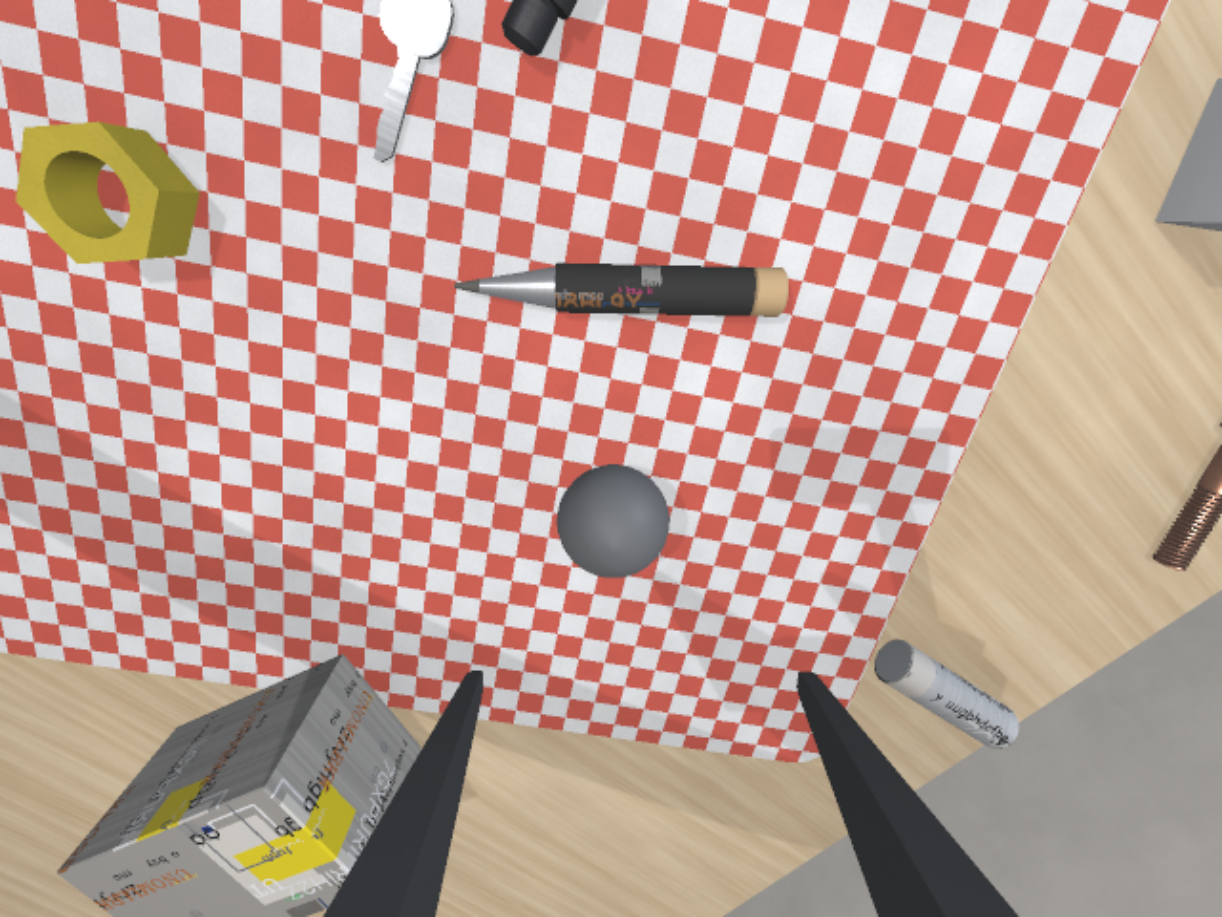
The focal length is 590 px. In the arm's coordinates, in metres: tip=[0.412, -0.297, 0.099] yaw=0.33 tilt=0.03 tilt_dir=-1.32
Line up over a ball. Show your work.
Ball: at (613, 520)
Going straight down, the gripper lands at: (625, 500)
Gap right in the image ≈ -0.004 m
Gap up in the image ≈ -0.005 m
Image right, in the arm's axes = (cos(yaw), sin(yaw)) = (cos(0.33), sin(0.33)) = (0.946, 0.324)
Image up, in the arm's axes = (-sin(yaw), cos(yaw)) = (-0.324, 0.946)
Move = gap right × image right + gap up × image up = -0.004 × (0.946, 0.324) + (-0.005) × (-0.324, 0.946) = (-0.002, -0.006) m
Goal = tip + move = (0.412, -0.297) + (-0.002, -0.006) = (0.410, -0.303) m
Length of the move = √((-0.002)² + (-0.006)²) = 0.006 m
Lined up before the move (within 0.02 m)? 0.006 < 0.02, so yes
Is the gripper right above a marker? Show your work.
Marker: at (644, 289)
Going straight down, the gripper lands at: (625, 500)
Gap right in the image ≈ 0.005 m
Gap up in the image ≈ 0.069 m
Image right, in the arm's axes = (cos(yaw), sin(yaw)) = (cos(0.33), sin(0.33)) = (0.946, 0.324)
Image up, in the arm's axes = (-sin(yaw), cos(yaw)) = (-0.324, 0.946)
Move = gap right × image right + gap up × image up = 0.005 × (0.946, 0.324) + 0.069 × (-0.324, 0.946) = (-0.018, 0.067) m
Goal = tip + move = (0.412, -0.297) + (-0.018, 0.067) = (0.394, -0.230) m
Length of the move = √((-0.018)² + 0.067²) = 0.069 m
Lined up (within 0.02 m)? 0.069 ≥ 0.02, so no
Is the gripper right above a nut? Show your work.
Nut: at (75, 197)
Going straight down, the gripper lands at: (625, 500)
Gap right in the image ≈ -0.179 m
Gap up in the image ≈ 0.094 m
Image right, in the arm's axes = (cos(yaw), sin(yaw)) = (cos(0.33), sin(0.33)) = (0.946, 0.324)
Image up, in the arm's axes = (-sin(yaw), cos(yaw)) = (-0.324, 0.946)
Move = gap right × image right + gap up × image up = -0.179 × (0.946, 0.324) + 0.094 × (-0.324, 0.946) = (-0.200, 0.031) m
Goal = tip + move = (0.412, -0.297) + (-0.200, 0.031) = (0.212, -0.266) m
Length of the move = √((-0.200)² + 0.031²) = 0.202 m
Lined up (within 0.02 m)? 0.202 ≥ 0.02, so no
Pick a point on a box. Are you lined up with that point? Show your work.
Box: at (251, 805)
Going straight down, the gripper lands at: (625, 500)
Gap right in the image ≈ -0.132 m
Gap up in the image ≈ -0.105 m
Image right, in the arm's axes = (cos(yaw), sin(yaw)) = (cos(0.33), sin(0.33)) = (0.946, 0.324)
Image up, in the arm's axes = (-sin(yaw), cos(yaw)) = (-0.324, 0.946)
Move = gap right × image right + gap up × image up = -0.132 × (0.946, 0.324) + (-0.105) × (-0.324, 0.946) = (-0.091, -0.142) m
Goal = tip + move = (0.412, -0.297) + (-0.091, -0.142) = (0.321, -0.439) m
Length of the move = √((-0.091)² + (-0.142)²) = 0.169 m
Lined up (within 0.02 m)? 0.169 ≥ 0.02, so no
